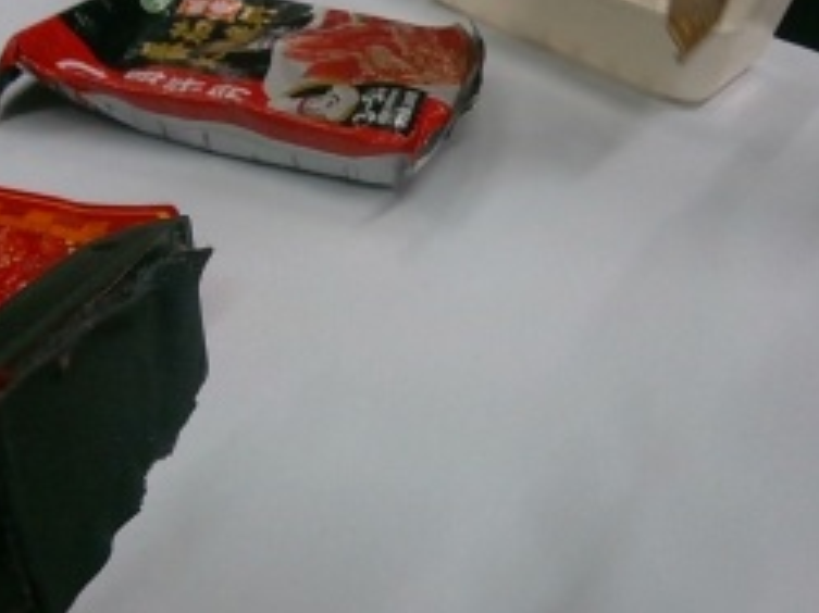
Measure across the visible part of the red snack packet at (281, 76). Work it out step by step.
True span ≈ 19.1 cm
Endpoints: (30, 28), (462, 111)
Span in the image = sqrt((462 - 30)^2 + (111 - 28)^2) = 440 px
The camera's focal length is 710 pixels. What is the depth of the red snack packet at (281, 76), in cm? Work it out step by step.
Distance from the camera = focal length * true span / span in the image = 710 * 19.1 / 440 = 30.8 cm
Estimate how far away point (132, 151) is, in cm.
30.2
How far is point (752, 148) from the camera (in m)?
0.397
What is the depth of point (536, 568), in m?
0.182
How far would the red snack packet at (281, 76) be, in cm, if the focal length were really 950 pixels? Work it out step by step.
Distance from the camera = focal length * true span / span in the image = 950 * 19.1 / 440 = 41.2 cm
